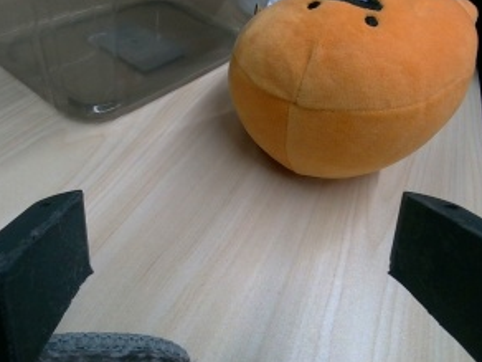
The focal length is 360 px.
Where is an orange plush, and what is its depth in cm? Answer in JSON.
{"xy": [352, 63], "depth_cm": 15.0}
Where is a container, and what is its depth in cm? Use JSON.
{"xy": [101, 45], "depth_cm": 18.5}
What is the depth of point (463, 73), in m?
0.164
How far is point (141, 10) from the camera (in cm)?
18.9
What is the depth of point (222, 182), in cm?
20.7
